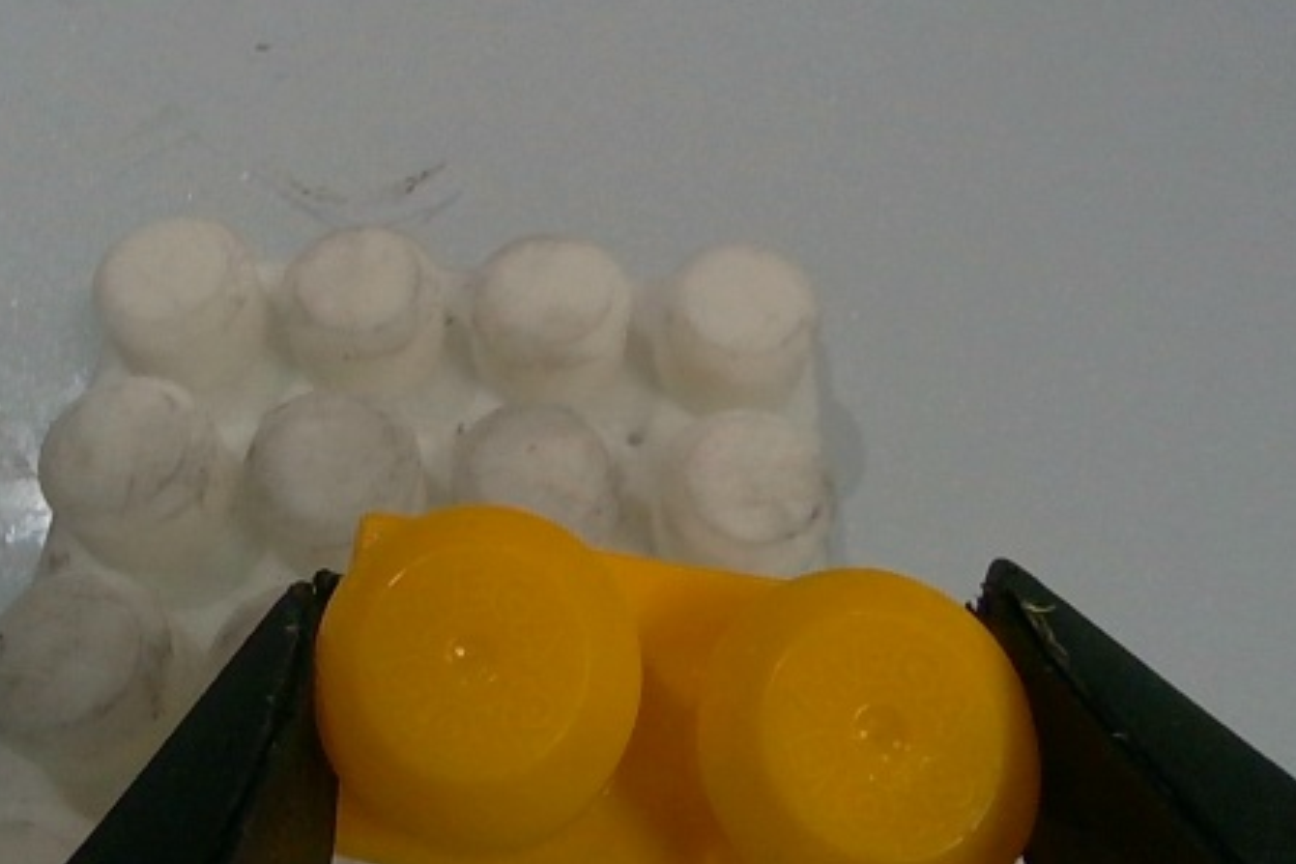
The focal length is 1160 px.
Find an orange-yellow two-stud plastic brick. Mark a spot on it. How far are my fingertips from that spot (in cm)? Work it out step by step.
Where the fingertips would meet: pixel (623, 572), depth ≈ 10.2 cm
Orange-yellow two-stud plastic brick: pixel (795, 761), depth ≈ 8.2 cm
Forward = object depth − fingertip depth = 8.2 − 10.2 = -2.0 cm
Right of the fingertips ≈ 1.1 cm
Down from the fingertips ≈ 0.9 cm
Straight-line distance = √(forward² + right² + down²) = √((-2.0)² + 1.1² + 0.9²) = 2.5 cm
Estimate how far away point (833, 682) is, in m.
0.084
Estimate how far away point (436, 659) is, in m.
0.085
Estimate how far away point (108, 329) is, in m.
0.190
